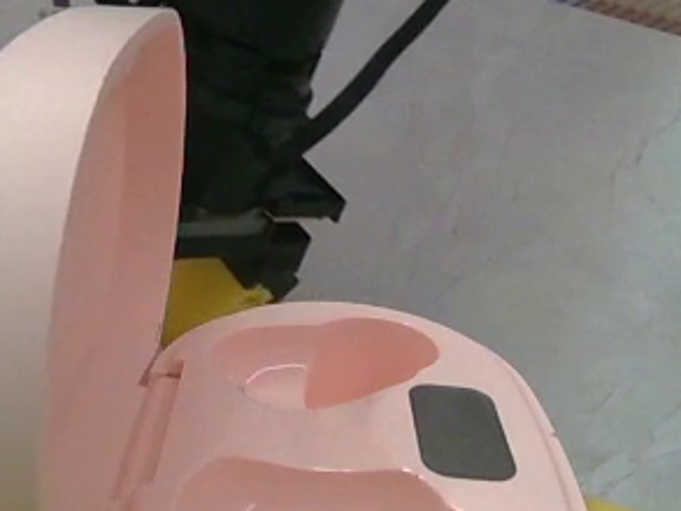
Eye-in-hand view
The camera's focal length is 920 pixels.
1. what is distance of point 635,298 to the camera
456 millimetres
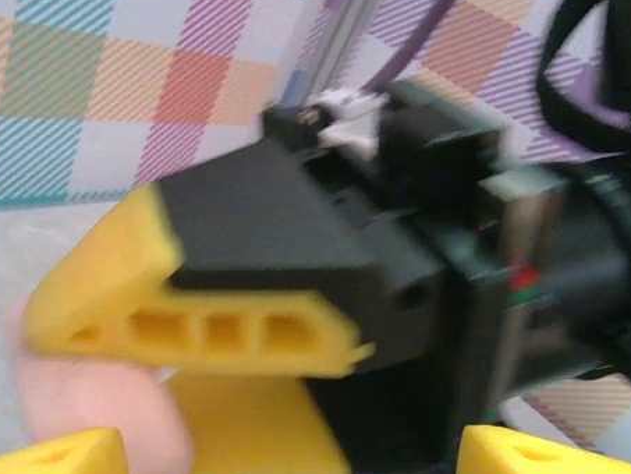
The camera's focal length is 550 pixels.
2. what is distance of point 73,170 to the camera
569 millimetres
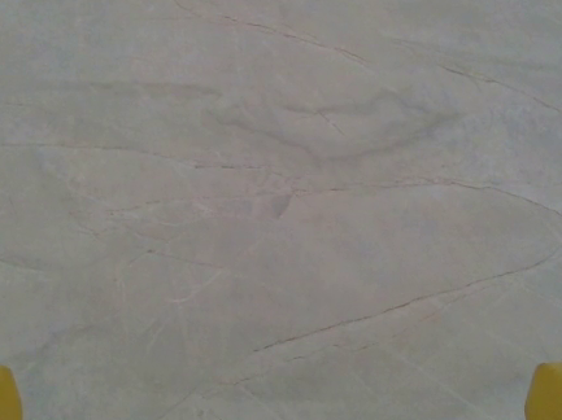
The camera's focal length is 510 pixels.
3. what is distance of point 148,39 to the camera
229 millimetres
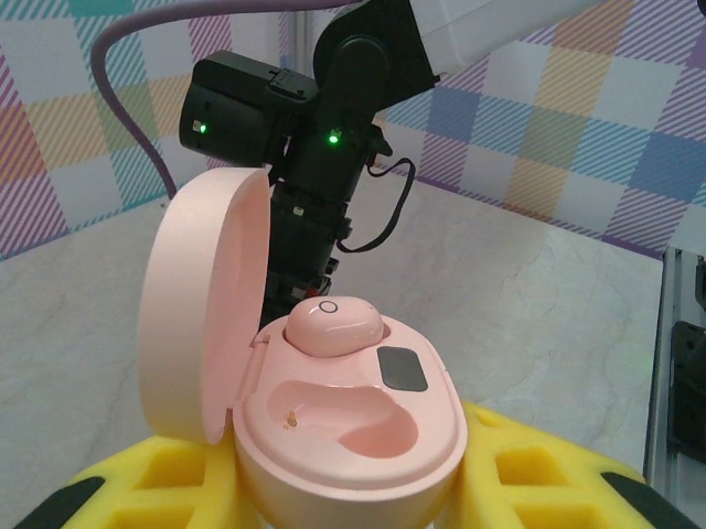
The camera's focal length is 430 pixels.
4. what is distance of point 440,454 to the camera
61 millimetres
